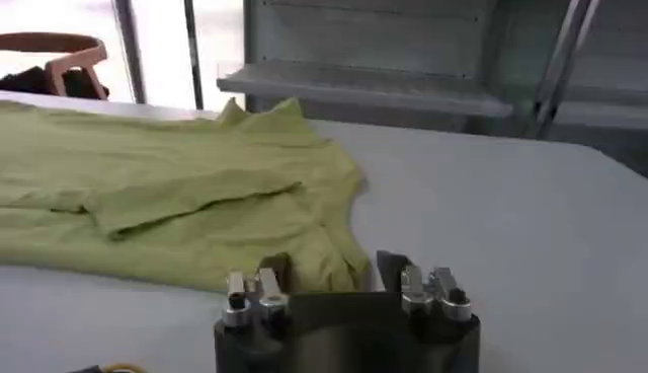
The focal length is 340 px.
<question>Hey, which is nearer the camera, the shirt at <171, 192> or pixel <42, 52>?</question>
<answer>shirt at <171, 192></answer>
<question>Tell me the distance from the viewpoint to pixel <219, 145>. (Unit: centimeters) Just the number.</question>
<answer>41.1</answer>
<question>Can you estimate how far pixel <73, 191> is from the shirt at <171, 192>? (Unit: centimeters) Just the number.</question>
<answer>8.6</answer>
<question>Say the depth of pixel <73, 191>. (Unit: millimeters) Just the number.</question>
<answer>291</answer>
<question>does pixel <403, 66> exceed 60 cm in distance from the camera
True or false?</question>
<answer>true</answer>
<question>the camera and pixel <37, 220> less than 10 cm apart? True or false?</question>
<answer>false</answer>
